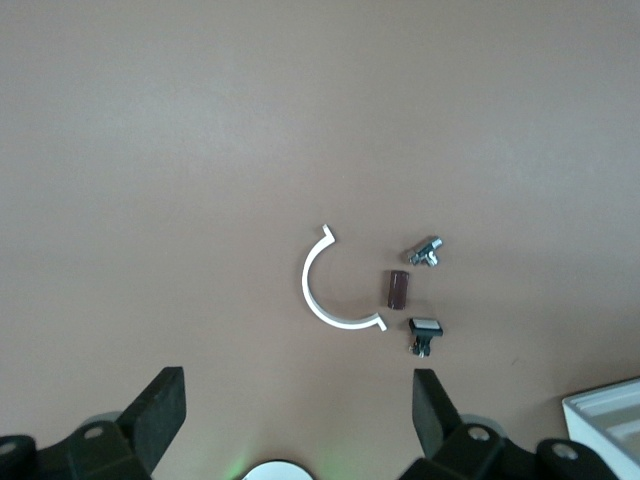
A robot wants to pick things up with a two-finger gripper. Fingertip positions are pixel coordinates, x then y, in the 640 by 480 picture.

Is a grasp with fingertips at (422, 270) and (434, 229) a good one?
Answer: Yes

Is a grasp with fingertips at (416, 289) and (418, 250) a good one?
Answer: No

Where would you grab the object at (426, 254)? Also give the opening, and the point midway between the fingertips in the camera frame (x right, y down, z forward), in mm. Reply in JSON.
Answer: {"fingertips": [[417, 240], [436, 268]], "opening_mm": 59, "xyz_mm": [171, 17, 639]}

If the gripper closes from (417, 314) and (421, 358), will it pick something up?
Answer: Yes

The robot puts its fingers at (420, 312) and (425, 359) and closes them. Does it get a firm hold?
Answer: Yes

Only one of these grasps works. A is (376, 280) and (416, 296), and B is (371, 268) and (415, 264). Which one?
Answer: A

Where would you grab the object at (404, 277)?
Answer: [[382, 286], [410, 289]]

